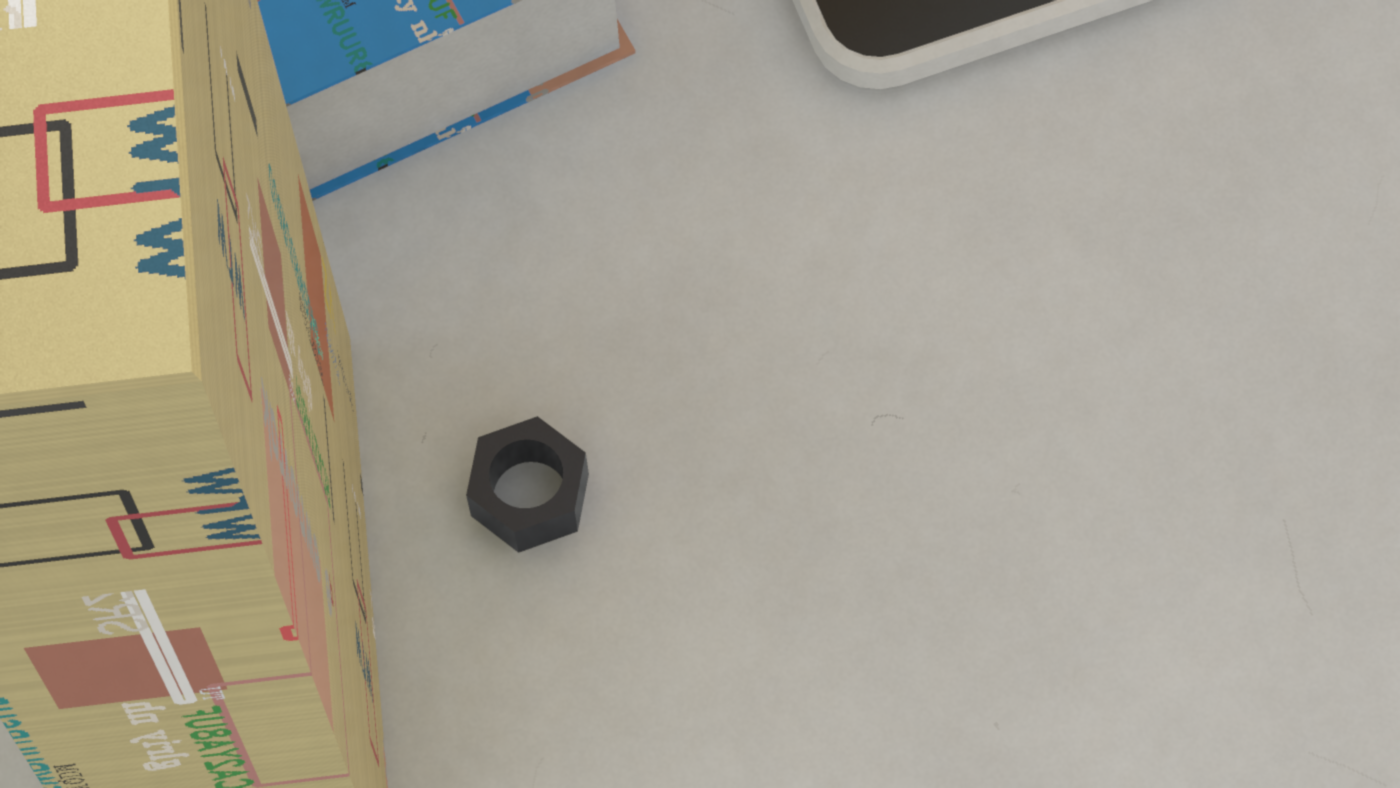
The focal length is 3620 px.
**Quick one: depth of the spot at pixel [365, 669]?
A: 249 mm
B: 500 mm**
B: 500 mm

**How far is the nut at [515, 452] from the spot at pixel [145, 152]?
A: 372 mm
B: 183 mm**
B: 183 mm

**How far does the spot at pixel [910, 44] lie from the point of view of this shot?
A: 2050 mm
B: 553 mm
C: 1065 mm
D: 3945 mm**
B: 553 mm

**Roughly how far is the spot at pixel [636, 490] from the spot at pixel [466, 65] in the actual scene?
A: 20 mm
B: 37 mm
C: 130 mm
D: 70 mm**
D: 70 mm

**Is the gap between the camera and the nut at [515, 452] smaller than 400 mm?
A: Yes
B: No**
B: No

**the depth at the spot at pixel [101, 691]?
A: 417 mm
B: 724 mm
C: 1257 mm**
A: 417 mm

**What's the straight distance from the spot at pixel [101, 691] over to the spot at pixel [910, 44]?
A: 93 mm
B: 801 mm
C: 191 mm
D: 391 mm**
C: 191 mm

